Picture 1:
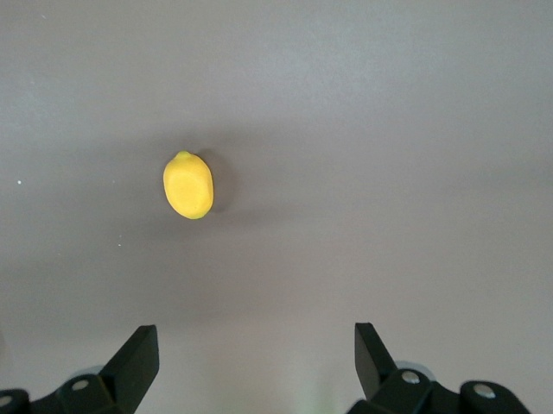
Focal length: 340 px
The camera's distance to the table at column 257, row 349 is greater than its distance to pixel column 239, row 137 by 11 cm.
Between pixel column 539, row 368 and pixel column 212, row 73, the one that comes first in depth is pixel column 212, row 73.
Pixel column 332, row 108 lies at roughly 44 cm from the camera.
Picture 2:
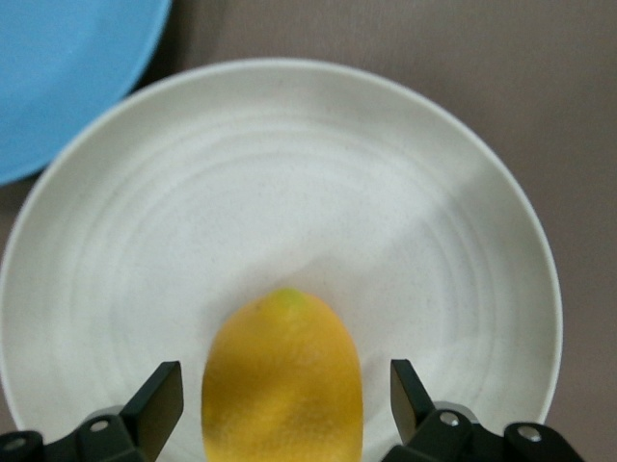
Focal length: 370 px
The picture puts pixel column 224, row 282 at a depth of 16 cm.
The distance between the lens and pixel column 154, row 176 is 15 cm.
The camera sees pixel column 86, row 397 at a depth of 16 cm.
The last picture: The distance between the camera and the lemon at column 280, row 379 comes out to 13 cm.
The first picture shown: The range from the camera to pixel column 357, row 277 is 52 cm.
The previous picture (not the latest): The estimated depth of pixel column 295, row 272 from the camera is 52 cm.
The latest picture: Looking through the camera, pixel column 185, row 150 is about 15 cm away.
